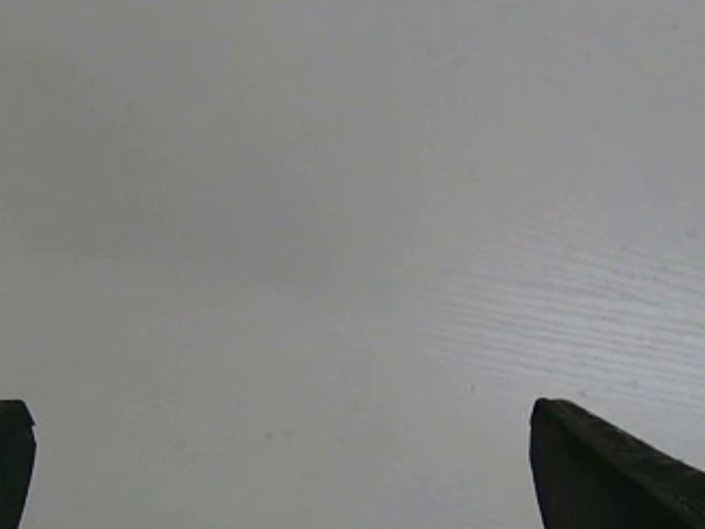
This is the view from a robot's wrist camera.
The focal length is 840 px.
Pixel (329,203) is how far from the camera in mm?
Pixel (329,203) is at a depth of 387 millimetres.
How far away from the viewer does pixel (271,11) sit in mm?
From where the picture was taken, pixel (271,11) is about 406 millimetres away.
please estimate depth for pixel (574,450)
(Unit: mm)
The estimated depth of pixel (574,450) from the camera is 125 millimetres.
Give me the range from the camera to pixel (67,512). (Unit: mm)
From where the picture was taken, pixel (67,512) is about 351 millimetres away.
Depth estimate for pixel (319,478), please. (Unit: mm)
The picture puts pixel (319,478) at a depth of 359 millimetres.
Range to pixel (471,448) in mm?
From the viewpoint of this photo, pixel (471,448) is 365 millimetres away.
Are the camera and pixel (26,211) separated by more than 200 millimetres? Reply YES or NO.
YES.
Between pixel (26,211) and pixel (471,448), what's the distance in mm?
In the real scene, pixel (26,211) and pixel (471,448) are separated by 227 millimetres, point to point.
